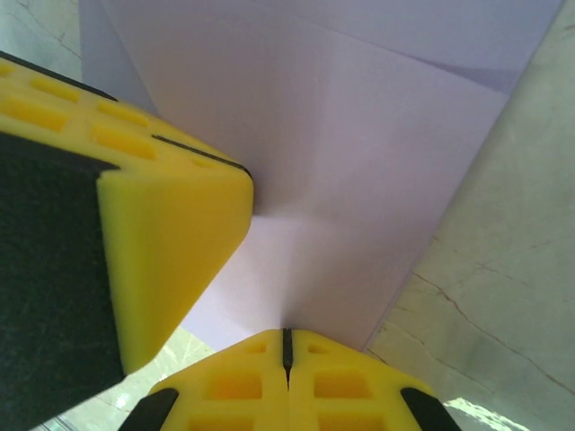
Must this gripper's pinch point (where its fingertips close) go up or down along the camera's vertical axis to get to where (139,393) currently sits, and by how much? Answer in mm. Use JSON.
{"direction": "down", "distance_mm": 42}

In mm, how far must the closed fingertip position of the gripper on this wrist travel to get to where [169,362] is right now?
61

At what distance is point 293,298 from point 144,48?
71 millimetres

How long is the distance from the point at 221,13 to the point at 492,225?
65 millimetres

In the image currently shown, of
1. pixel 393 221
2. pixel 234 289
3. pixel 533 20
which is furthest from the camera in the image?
pixel 234 289

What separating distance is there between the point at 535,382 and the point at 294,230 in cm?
5.5

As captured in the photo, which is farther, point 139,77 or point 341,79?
point 139,77

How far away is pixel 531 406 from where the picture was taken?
0.068 metres

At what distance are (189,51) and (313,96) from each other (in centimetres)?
3.1

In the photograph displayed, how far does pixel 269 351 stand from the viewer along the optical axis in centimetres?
7.8

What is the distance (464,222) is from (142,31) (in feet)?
0.266

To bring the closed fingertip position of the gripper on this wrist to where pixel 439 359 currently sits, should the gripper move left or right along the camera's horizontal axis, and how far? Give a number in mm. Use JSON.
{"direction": "right", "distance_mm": 32}

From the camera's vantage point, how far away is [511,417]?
0.071 m

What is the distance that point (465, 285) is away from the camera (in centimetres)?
6.6

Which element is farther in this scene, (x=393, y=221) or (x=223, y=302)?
(x=223, y=302)

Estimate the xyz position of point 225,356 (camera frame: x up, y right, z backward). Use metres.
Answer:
(-0.030, -0.012, -0.075)

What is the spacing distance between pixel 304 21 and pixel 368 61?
0.046 feet

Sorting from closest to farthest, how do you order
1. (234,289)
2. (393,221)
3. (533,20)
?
1. (533,20)
2. (393,221)
3. (234,289)

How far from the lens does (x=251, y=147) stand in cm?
7.9

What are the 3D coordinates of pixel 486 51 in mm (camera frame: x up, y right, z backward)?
(24, 30, -52)

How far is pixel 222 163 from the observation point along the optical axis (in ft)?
0.239

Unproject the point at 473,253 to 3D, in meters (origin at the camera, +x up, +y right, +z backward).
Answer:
(-0.007, 0.034, -0.063)

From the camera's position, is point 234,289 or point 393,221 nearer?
point 393,221

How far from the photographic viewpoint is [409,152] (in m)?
0.062

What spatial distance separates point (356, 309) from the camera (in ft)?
0.263

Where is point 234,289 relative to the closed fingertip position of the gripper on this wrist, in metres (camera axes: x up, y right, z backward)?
(0.015, -0.015, -0.005)

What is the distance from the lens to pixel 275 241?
8.5 cm
